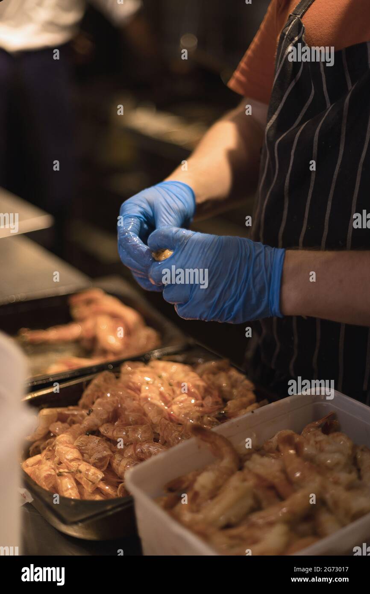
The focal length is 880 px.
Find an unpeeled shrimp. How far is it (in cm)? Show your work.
Pixel: (127, 432)
Edges: (99, 430), (152, 434)
Size in the image = √((152 - 99)² + (434 - 430)²) = 53 px
Physical size ≈ 6.9 cm
Depth = focal length · physical size / size in the image = 880 · 6.9 / 53 = 114.6 cm
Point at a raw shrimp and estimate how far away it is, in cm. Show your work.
Pixel: (214, 470)
Edges: (197, 510), (222, 435)
Size in the image = √((222 - 197)² + (510 - 435)²) = 79 px
Physical size ≈ 8.5 cm
Depth = focal length · physical size / size in the image = 880 · 8.5 / 79 = 94.7 cm
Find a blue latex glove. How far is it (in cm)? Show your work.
Pixel: (226, 276)
Edges: (149, 246), (280, 292)
Size in the image = √((280 - 149)² + (292 - 246)²) = 139 px
Physical size ≈ 18.2 cm
Depth = focal length · physical size / size in the image = 880 · 18.2 / 139 = 115.2 cm
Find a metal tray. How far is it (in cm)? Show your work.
Pixel: (113, 508)
Edges: (63, 531), (155, 351)
Size in the image = √((155 - 63)² + (531 - 351)²) = 202 px
Physical size ≈ 23.3 cm
Depth = focal length · physical size / size in the image = 880 · 23.3 / 202 = 101.5 cm
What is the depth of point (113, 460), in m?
1.115
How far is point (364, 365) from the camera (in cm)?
125.6
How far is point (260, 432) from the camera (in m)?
1.034
